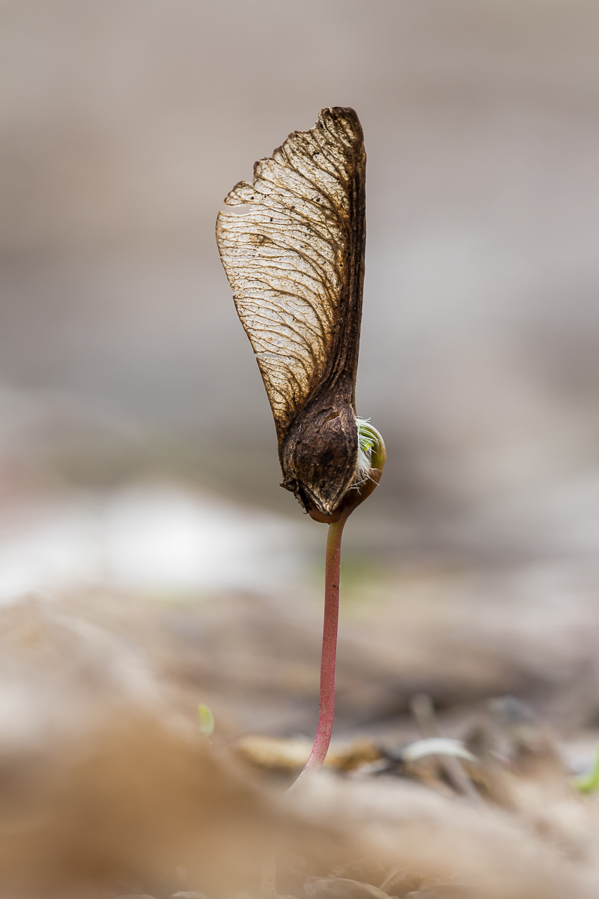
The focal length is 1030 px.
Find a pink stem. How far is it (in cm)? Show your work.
Location: (329, 652)
Edge pixels: (315, 772), (342, 515)
Apparent size = sqrt((342 - 315)**2 + (772 - 515)**2) = 258 px
Real size ~ 2.3 cm
Depth = focal length * real size / apparent size = 1030 * 2.3 / 258 = 9.2 cm
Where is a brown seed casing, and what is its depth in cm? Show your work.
Location: (306, 297)
Edge pixels: (299, 132), (314, 509)
Apparent size = sqrt((314 - 299)**2 + (509 - 132)**2) = 377 px
Real size ~ 3.3 cm
Depth = focal length * real size / apparent size = 1030 * 3.3 / 377 = 9.0 cm
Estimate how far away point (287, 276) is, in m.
0.091
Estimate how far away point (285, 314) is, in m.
0.091
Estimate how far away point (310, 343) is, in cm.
9.1
